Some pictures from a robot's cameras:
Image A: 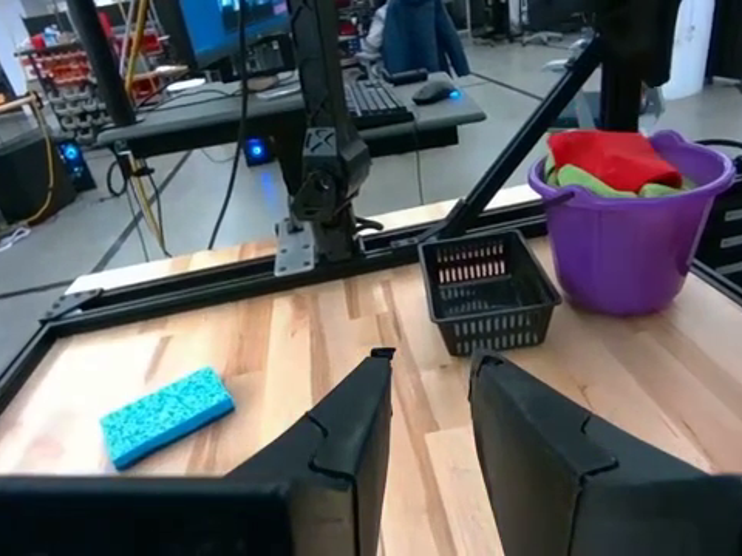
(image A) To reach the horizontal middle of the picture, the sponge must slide right.
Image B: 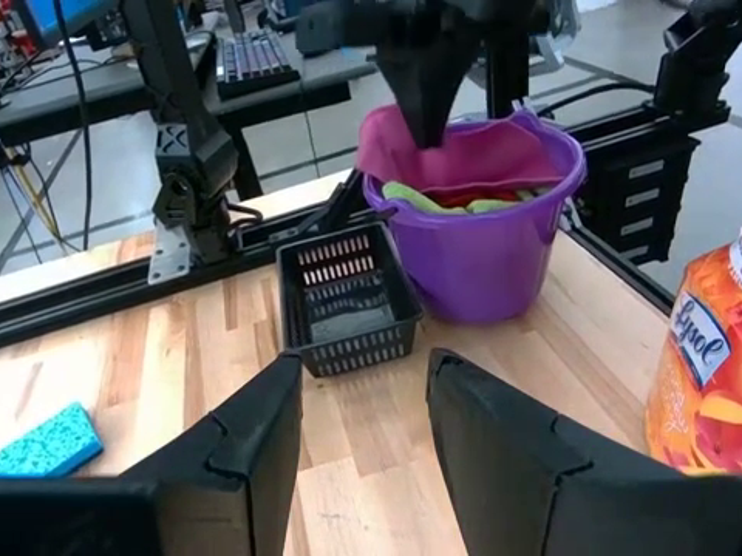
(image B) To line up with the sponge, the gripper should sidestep left.
